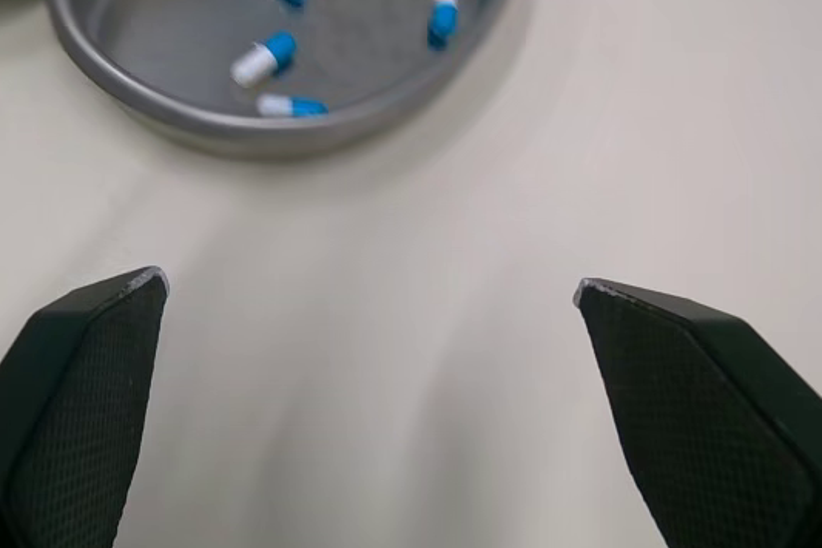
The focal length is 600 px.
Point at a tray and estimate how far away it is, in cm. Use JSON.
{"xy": [162, 0], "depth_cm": 19.4}
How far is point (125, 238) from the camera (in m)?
0.159
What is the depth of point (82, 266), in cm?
15.4
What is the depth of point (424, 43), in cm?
20.6
